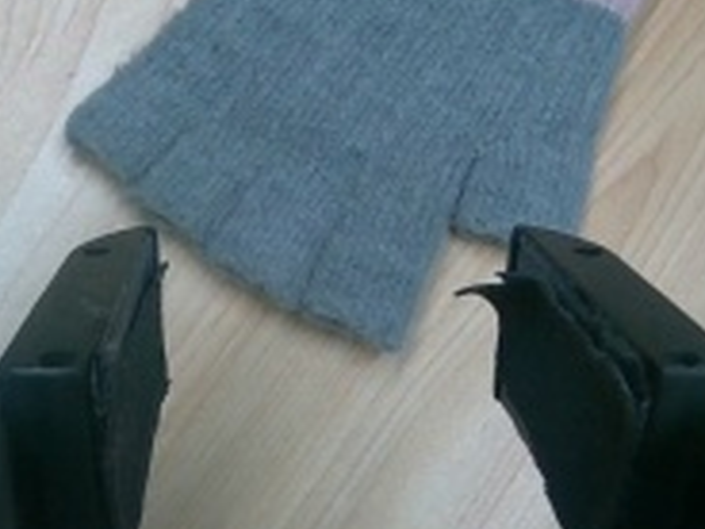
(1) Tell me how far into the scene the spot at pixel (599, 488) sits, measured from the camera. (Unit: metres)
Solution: Approximately 0.086 m
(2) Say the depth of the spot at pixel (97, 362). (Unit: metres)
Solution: Approximately 0.077 m
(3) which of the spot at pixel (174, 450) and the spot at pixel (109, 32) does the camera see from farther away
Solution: The spot at pixel (109, 32)
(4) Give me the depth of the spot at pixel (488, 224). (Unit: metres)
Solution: Approximately 0.199 m
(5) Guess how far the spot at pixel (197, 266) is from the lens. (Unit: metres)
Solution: Approximately 0.191 m
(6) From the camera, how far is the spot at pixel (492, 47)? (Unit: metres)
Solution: Approximately 0.212 m
